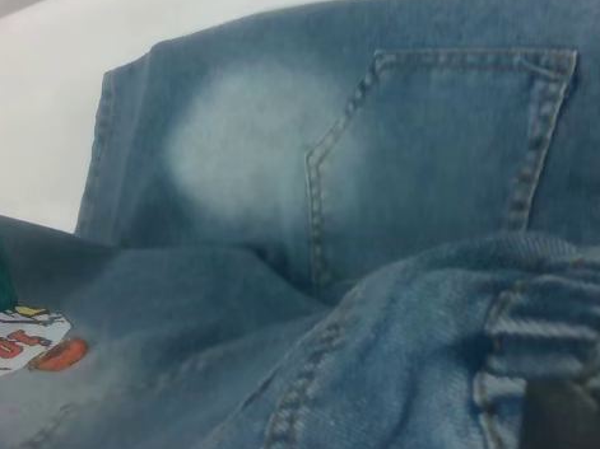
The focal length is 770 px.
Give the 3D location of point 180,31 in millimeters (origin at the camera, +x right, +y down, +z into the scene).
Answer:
(-86, -140, 560)

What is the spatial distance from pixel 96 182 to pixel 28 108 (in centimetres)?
18.9

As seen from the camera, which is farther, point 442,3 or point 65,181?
point 65,181

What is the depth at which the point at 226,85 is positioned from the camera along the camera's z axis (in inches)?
18.17

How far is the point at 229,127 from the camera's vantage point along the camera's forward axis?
1.483ft

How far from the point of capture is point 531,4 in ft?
1.142

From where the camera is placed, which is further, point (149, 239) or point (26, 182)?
point (26, 182)

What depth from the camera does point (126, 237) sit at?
0.501 metres

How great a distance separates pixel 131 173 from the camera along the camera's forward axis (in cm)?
51.4

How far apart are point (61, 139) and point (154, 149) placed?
0.619 feet

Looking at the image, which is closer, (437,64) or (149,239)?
(437,64)

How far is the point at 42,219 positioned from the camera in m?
0.639

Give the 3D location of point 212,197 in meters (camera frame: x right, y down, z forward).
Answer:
(-0.051, -0.016, 0.449)

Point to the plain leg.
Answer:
(279, 155)

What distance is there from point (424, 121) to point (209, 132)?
149 mm

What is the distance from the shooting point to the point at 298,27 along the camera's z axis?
1.430 ft

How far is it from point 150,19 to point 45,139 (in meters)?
0.157

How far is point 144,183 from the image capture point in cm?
49.7
